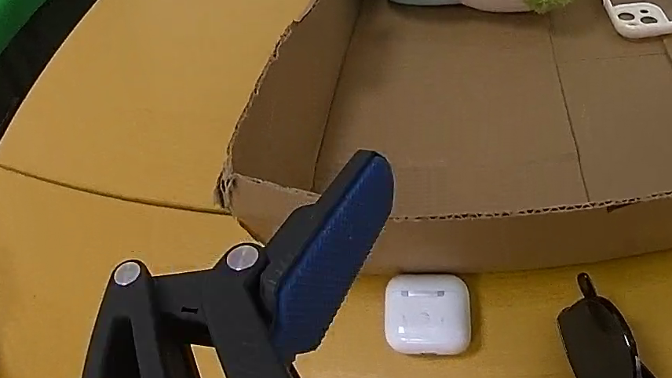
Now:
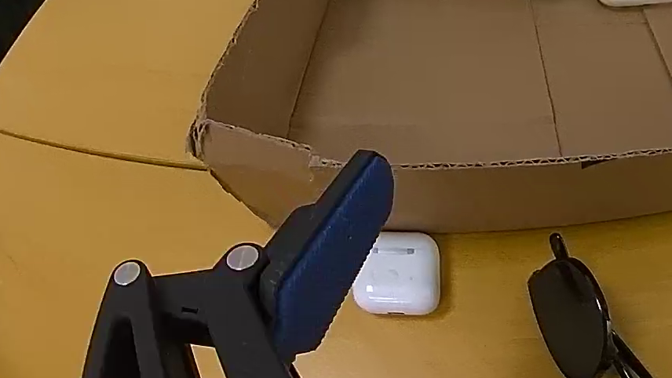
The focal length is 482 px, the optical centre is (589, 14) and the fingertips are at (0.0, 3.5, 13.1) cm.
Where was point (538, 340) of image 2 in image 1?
[568, 376]
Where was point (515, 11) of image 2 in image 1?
[535, 47]
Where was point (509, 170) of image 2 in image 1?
[535, 216]
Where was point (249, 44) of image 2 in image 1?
[271, 94]
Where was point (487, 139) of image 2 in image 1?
[514, 179]
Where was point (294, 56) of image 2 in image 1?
[316, 101]
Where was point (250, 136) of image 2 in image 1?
[277, 189]
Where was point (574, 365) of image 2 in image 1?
out of view
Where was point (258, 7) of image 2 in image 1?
[279, 56]
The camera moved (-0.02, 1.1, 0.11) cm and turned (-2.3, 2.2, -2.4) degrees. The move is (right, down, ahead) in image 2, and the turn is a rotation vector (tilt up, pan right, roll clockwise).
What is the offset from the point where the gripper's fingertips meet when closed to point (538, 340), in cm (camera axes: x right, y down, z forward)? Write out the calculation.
In image 1: (568, 376)
Lens distortion: too large to triangulate
Estimated depth ≈ 18.5 cm
Right of the camera ≈ -2.4 cm
Down from the camera ≈ 15.1 cm
Offset = (right, down, depth) − fingertips = (-2.4, 15.1, 18.5) − (0.0, 3.5, 13.1) = (-2.4, 11.6, 5.4) cm
Between the fingers? no
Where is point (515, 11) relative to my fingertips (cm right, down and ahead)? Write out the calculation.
In image 1: (535, 47)
Lens distortion: small
Without the rotation = (535, 47) rotated by (2.3, -2.2, 2.4) degrees = (515, 25)
Shift in y = 25 − 11 = 14 px
Pixels from centre = 25 − 14 = 11 px
Depth = (focal length × move down − pixels from centre × move ahead) / shift = (482 × 1.1 − 11 × 0.11) / 14 = (530.2 − 1.21) / 14 = 528.99 / 14 = 37.8 cm
Right of the camera = (x − centre x) × depth / focal length = (515 − 589) × 37.8 / 482 = -5.8 cm
Down from the camera = (y − centre y) × depth / focal length = (11 − 14) × 37.8 / 482 = -0.2 cm
Offset = (right, down, depth) − fingertips = (-5.8, -0.2, 37.8) − (0.0, 3.5, 13.1) = (-5.8, -3.7, 24.7) cm
Between the fingers? no
